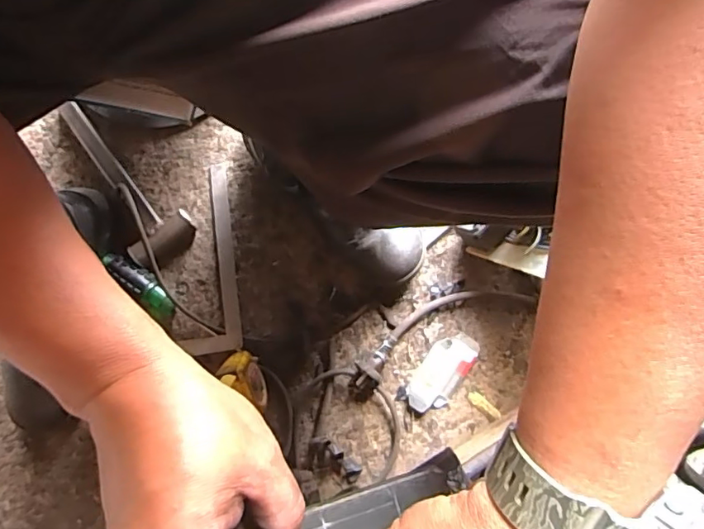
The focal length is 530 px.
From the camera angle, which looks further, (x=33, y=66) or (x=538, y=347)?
(x=33, y=66)

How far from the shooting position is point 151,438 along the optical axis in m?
0.232

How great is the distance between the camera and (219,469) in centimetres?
23.0

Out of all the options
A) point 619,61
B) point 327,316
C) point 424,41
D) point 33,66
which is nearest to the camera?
point 619,61

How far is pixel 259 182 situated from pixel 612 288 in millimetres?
571

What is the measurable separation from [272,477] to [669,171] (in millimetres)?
207

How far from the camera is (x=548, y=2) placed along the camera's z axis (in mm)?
225

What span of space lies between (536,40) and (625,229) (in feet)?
0.331

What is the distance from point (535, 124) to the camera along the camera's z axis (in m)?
0.237

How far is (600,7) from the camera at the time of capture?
18.9 cm

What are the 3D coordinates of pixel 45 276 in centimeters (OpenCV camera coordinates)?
(-13.7, 0.5, 23.8)

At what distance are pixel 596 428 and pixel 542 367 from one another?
2.8 centimetres

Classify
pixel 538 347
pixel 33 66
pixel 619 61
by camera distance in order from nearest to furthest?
1. pixel 619 61
2. pixel 538 347
3. pixel 33 66

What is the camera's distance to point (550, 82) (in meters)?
0.225

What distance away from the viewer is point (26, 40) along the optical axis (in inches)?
13.72

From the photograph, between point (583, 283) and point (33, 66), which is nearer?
point (583, 283)

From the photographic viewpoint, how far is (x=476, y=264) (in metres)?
0.680

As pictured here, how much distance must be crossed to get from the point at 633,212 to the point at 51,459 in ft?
2.319

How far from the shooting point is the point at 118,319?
0.249 metres

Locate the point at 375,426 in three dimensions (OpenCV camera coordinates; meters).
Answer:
(0.029, 0.199, 0.653)

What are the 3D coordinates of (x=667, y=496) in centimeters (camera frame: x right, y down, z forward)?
(11.0, 8.1, 18.5)

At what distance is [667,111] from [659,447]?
0.109m

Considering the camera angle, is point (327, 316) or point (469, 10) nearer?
point (469, 10)
